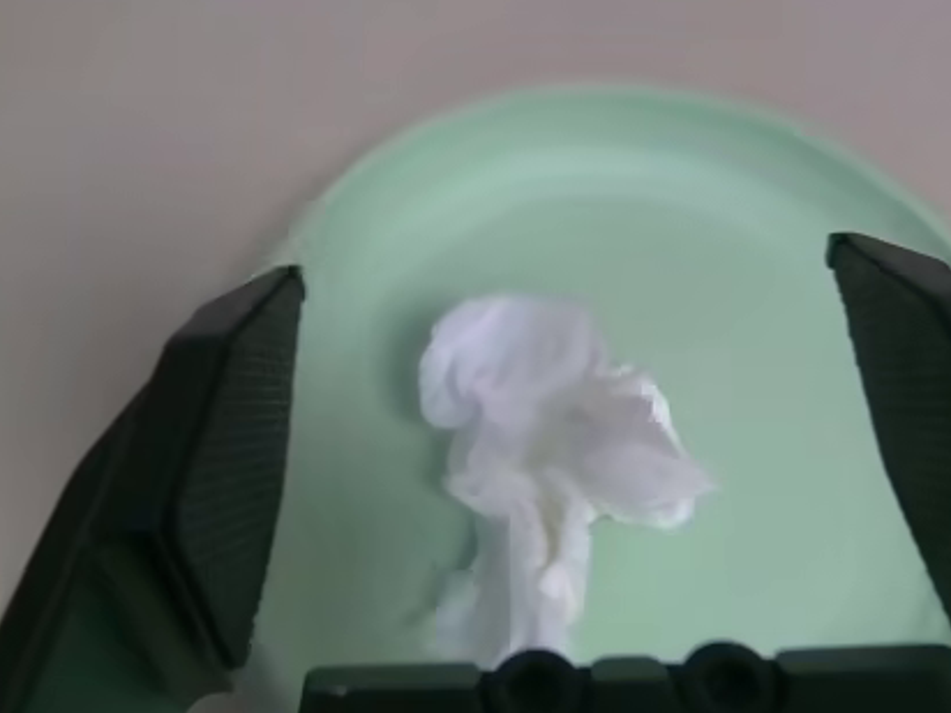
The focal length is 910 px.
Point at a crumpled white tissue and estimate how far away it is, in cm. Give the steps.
Location: (548, 458)
Opposite edges: (554, 298), (578, 618)
Size in pixels = sqrt((578 - 554)^2 + (618 - 298)^2) = 321 px
Real size ≈ 7.3 cm
Depth = focal length * real size / size in pixels = 910 * 7.3 / 321 = 20.7 cm
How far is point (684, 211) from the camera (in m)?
0.257
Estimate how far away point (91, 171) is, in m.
0.252
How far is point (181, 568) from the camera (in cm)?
7.9
